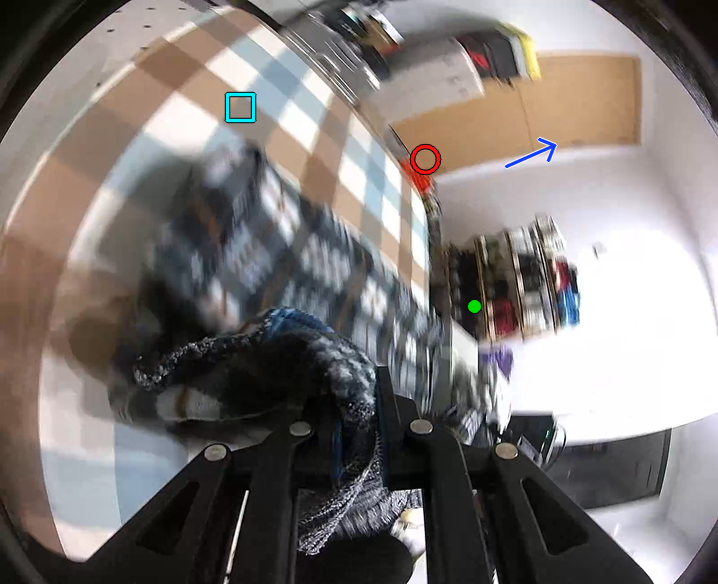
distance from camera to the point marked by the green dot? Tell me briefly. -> Close to 1.54 m.
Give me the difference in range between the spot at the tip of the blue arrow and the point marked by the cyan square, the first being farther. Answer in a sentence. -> My estimate is 1.36 m.
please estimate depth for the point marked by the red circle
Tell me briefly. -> 1.99 m.
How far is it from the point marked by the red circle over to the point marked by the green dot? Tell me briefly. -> Approximately 1.28 m.
